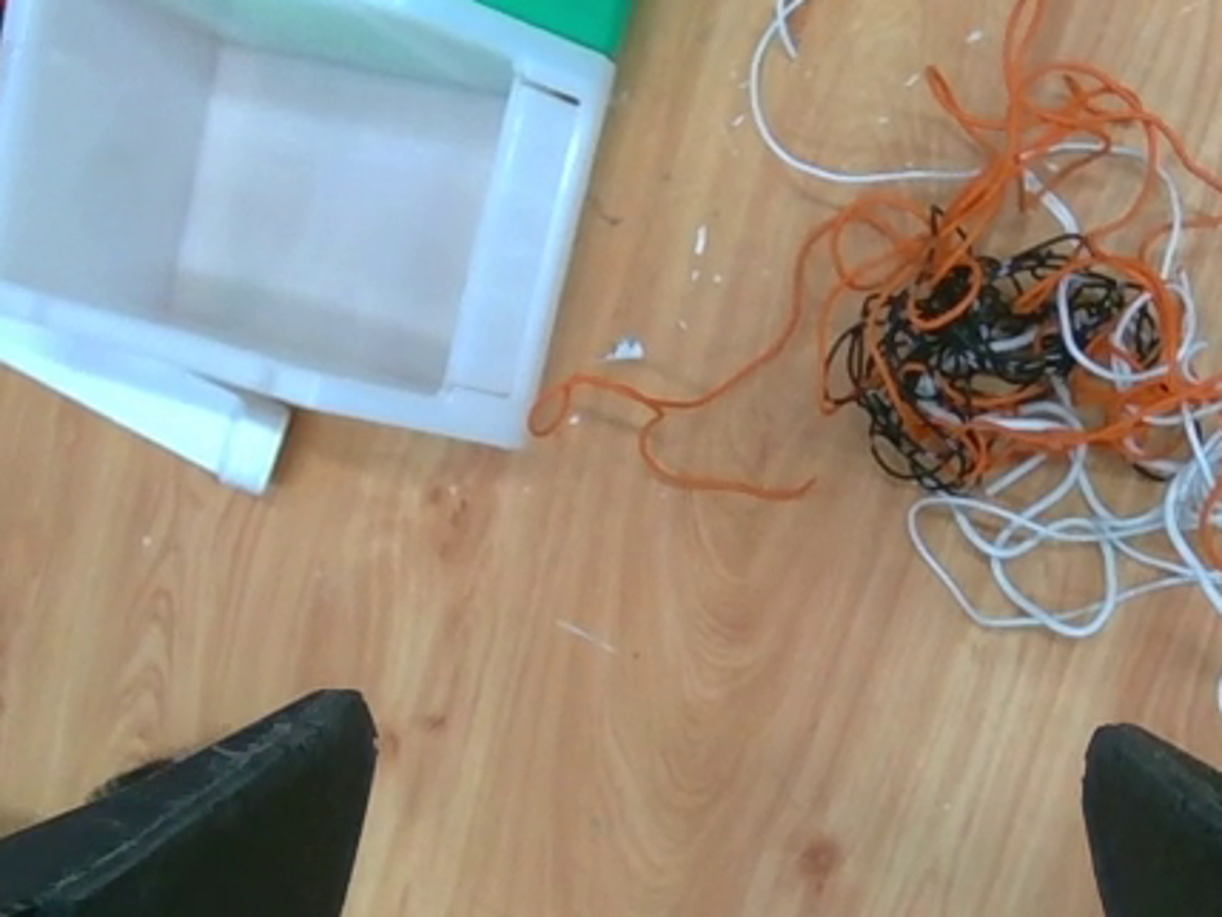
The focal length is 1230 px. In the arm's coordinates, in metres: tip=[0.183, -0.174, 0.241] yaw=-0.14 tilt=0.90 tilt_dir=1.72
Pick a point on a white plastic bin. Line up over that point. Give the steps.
White plastic bin: pixel (283, 172)
Going straight down, the gripper lands at: (994, 626)
Gap right in the image ≈ -0.250 m
Gap up in the image ≈ 0.151 m
Image right, in the arm's axes = (cos(yaw), sin(yaw)) = (cos(-0.14), sin(-0.14)) = (0.990, -0.140)
Image up, in the arm's axes = (-sin(yaw), cos(yaw)) = (0.140, 0.990)
Move = gap right × image right + gap up × image up = -0.250 × (0.990, -0.140) + 0.151 × (0.140, 0.990) = (-0.226, 0.184) m
Target = tip + move = (0.183, -0.174) + (-0.226, 0.184) = (-0.043, 0.010) m
Length of the move = √((-0.226)² + 0.184²) = 0.291 m
Lined up already (within 0.02 m)? 0.291 ≥ 0.02, so no
